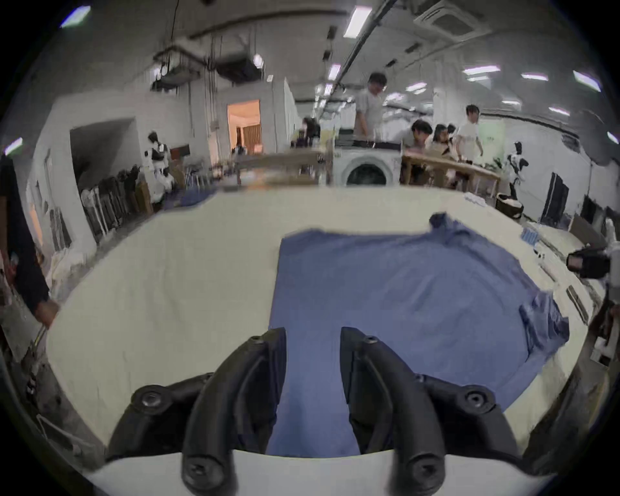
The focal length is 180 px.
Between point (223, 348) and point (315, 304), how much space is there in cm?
16.3

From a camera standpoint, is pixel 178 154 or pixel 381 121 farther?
pixel 178 154

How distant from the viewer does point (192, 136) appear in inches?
167.61

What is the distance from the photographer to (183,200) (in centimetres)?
80.1

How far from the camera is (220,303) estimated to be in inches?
11.75

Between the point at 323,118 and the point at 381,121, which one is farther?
the point at 323,118

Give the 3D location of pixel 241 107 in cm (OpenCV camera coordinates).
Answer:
(-226.7, -461.3, 458.3)

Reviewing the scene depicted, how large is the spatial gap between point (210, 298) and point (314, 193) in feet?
2.28

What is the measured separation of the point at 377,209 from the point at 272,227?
396 mm

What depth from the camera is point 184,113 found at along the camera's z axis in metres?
3.68

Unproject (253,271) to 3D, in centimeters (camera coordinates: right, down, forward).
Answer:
(-11.9, 4.8, 37.4)

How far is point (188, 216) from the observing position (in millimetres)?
673

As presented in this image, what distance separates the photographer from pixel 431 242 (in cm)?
41.5

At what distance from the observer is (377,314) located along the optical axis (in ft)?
0.90

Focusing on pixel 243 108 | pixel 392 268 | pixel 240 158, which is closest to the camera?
pixel 392 268

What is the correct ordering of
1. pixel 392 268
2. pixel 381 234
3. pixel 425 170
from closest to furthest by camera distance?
pixel 392 268, pixel 381 234, pixel 425 170

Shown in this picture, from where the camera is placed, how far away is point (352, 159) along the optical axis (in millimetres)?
1298

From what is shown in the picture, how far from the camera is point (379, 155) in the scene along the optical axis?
1273 mm

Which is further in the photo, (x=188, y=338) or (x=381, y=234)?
(x=381, y=234)

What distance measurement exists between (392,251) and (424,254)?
82 mm

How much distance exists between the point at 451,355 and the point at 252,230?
0.56 meters

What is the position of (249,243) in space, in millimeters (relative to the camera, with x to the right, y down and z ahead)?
(-162, -14, 474)

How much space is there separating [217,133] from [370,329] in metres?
6.80
